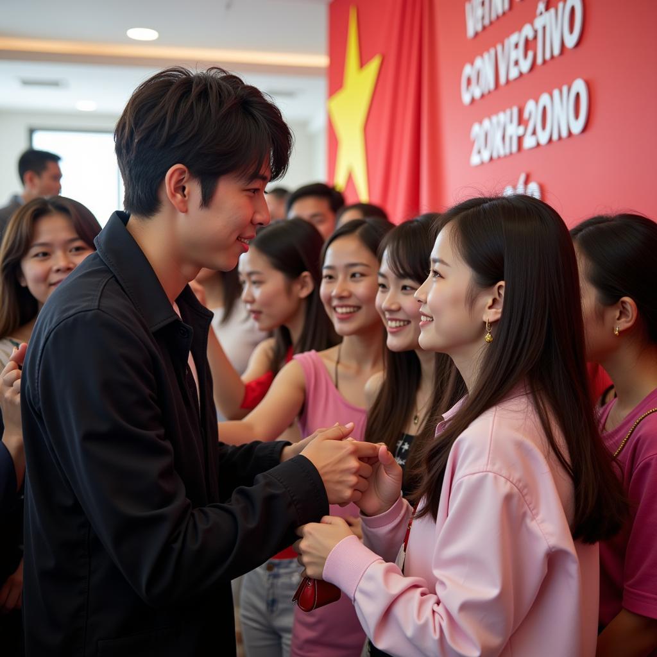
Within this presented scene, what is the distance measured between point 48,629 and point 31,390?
38 cm

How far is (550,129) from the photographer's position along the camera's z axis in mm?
2529

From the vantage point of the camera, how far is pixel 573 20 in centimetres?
236

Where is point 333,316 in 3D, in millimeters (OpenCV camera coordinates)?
(16, -36, 2141)

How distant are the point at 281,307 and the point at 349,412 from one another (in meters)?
0.63

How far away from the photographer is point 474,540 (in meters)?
0.99

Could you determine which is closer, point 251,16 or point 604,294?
point 604,294

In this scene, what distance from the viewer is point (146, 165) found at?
1213mm

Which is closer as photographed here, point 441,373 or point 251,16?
point 441,373

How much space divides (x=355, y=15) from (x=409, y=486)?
164 inches

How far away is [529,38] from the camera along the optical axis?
8.75 ft

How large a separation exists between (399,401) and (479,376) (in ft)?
2.22

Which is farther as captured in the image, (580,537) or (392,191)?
(392,191)

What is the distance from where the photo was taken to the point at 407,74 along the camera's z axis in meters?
4.01

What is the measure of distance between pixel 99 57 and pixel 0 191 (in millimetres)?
4355

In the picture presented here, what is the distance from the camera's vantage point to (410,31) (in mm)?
3971

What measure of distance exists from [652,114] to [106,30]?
578 centimetres

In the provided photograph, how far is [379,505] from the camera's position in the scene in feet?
4.64

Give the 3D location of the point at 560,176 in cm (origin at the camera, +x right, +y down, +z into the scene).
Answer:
(81, -53, 249)

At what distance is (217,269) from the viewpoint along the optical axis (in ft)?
4.28

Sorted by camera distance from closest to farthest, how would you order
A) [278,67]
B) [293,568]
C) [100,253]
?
1. [100,253]
2. [293,568]
3. [278,67]

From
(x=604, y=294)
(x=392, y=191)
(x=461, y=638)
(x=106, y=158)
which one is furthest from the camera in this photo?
(x=106, y=158)

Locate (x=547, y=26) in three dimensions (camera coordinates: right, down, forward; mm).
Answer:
(776, -1070, 2531)
